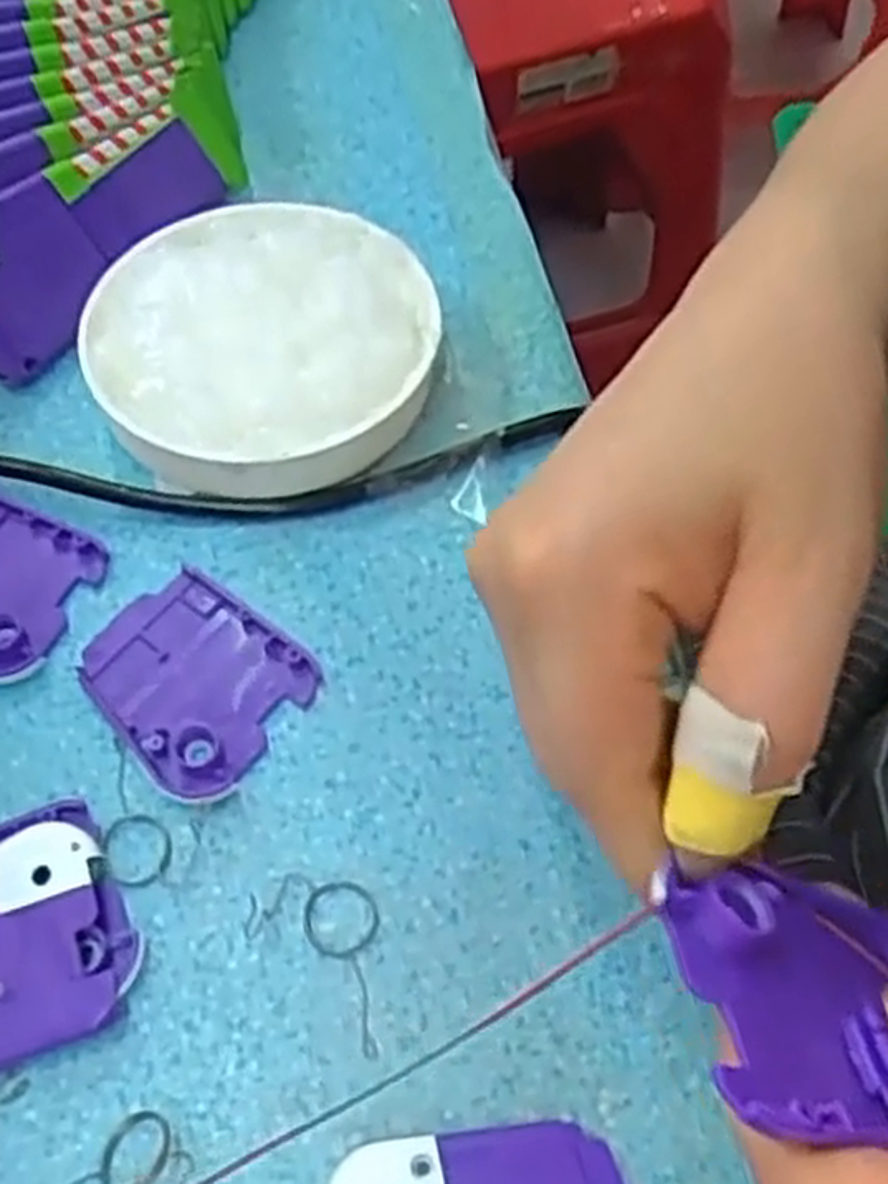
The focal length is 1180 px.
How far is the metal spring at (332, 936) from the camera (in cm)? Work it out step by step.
Edges: (247, 913), (379, 1047)
Real span ≈ 4.6 cm
Span in pixels = sqrt((379 - 247)^2 + (1047 - 913)^2) = 188 px
Distance from the camera = focal length * real span / span in pixels = 1180 * 4.6 / 188 = 28.9 cm
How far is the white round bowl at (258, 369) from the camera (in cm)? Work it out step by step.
Edges: (76, 347), (441, 347)
Real span ≈ 11.4 cm
Span in pixels = 441 - 76 = 365 px
Distance from the camera = focal length * real span / span in pixels = 1180 * 11.4 / 365 = 36.9 cm
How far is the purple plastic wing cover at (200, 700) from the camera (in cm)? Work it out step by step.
Edges: (117, 614), (266, 749)
Real span ≈ 5.5 cm
Span in pixels = sqrt((266 - 117)^2 + (749 - 614)^2) = 201 px
Distance from the camera = focal length * real span / span in pixels = 1180 * 5.5 / 201 = 32.3 cm
